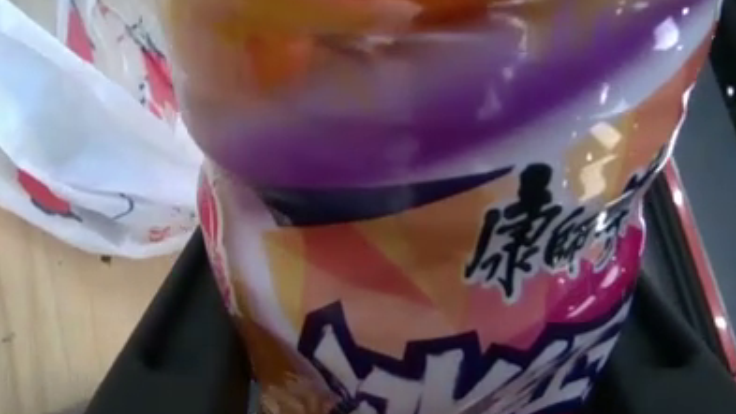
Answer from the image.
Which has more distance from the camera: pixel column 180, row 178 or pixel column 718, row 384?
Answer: pixel column 180, row 178
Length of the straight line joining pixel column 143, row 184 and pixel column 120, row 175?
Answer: 0.9 centimetres
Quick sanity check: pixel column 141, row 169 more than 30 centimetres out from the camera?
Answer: no
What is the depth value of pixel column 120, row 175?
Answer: 18.8 centimetres
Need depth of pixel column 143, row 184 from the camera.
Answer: 19.6 centimetres
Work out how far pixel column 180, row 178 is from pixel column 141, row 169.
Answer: 1.8 centimetres
